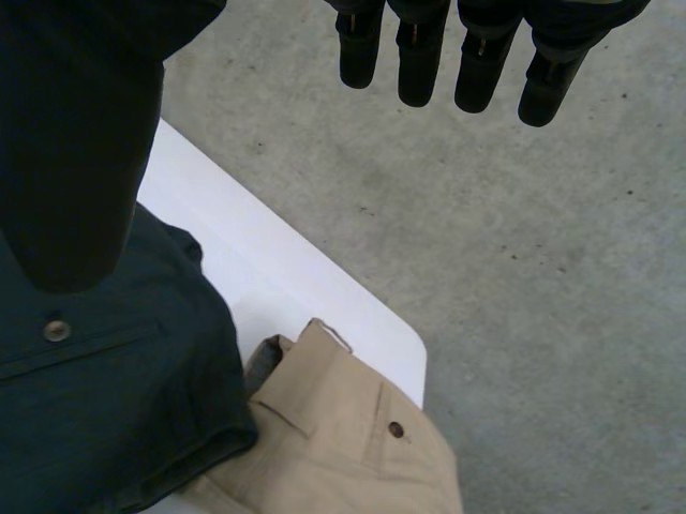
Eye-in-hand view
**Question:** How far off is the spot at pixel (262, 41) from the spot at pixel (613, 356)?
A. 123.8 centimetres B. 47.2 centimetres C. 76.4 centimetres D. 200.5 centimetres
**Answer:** C

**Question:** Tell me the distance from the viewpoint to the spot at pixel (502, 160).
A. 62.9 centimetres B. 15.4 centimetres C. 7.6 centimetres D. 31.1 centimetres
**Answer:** A

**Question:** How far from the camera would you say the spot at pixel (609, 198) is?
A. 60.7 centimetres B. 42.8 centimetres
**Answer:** A

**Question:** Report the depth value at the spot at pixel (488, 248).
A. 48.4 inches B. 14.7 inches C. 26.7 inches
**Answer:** C

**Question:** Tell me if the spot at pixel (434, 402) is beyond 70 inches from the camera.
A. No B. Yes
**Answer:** A

